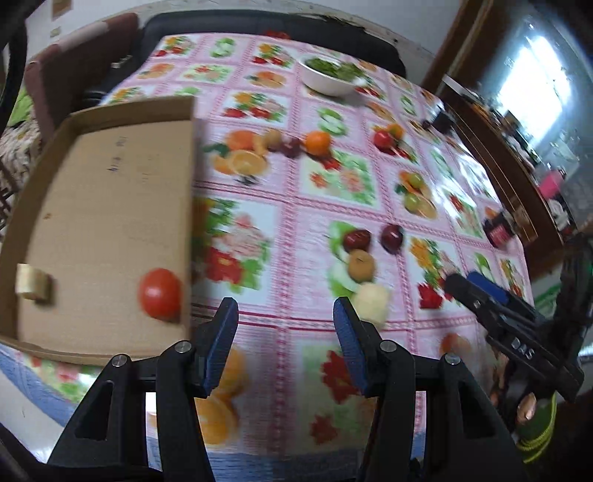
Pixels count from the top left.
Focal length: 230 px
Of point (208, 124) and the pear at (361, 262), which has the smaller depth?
pear at (361, 262)
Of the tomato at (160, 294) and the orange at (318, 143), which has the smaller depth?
tomato
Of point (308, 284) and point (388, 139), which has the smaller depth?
point (308, 284)
